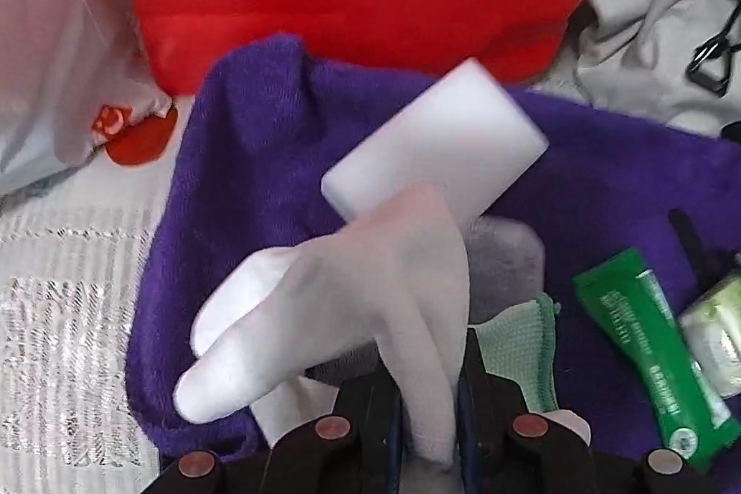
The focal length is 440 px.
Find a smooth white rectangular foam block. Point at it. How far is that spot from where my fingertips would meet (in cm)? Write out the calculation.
Where the fingertips would meet: pixel (424, 344), depth ~ 13.1 cm
Smooth white rectangular foam block: pixel (440, 148), depth ~ 15.9 cm
Forward = object depth - fingertip depth = 15.9 - 13.1 = 2.8 cm
Right of the fingertips ~ 0.6 cm
Down from the fingertips ~ -6.4 cm
Distance = sqrt(forward**2 + right**2 + down**2) = sqrt(2.8**2 + 0.6**2 + (-6.4)**2) = 7.0 cm
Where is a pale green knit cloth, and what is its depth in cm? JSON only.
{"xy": [523, 342], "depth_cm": 13.8}
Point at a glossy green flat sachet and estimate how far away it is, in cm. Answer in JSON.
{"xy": [655, 349], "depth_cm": 18.8}
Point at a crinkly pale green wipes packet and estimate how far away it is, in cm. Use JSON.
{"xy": [731, 342], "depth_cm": 18.0}
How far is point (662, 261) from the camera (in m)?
0.226
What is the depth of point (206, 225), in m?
0.146
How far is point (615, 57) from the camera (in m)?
0.251
